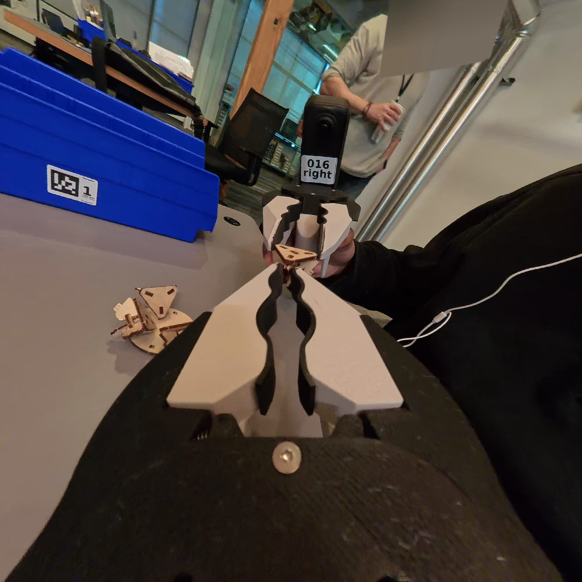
Tell me how far into the scene the spot at [549, 443] sits, measured from the camera.
Answer:
about 0.184 metres
What's the distance to the spot at [566, 122] from the camera position?
Answer:
about 1.875 metres
What distance is the spot at [377, 299] from the camera at?
Answer:
about 0.390 metres
What is the distance between the camera and the spot at [206, 137]?
Answer:
about 2.026 metres
